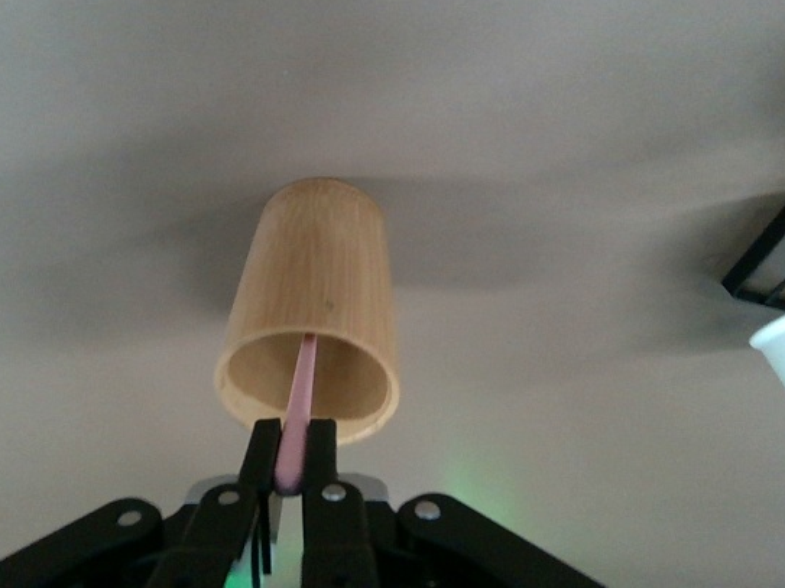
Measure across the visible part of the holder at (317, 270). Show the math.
Actual span ≈ 7.9 cm
Edges: (237, 292), (394, 321)
Apparent span = √((394 - 237)² + (321 - 292)²) = 160 px
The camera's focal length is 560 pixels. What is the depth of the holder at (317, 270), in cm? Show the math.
Distance from the camera = focal length · actual span / apparent span = 560 · 7.9 / 160 = 27.6 cm
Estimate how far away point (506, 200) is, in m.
0.34
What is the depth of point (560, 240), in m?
0.35
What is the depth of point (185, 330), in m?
0.41
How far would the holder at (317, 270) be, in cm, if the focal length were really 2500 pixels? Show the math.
Distance from the camera = focal length · actual span / apparent span = 2500 · 7.9 / 160 = 123.4 cm
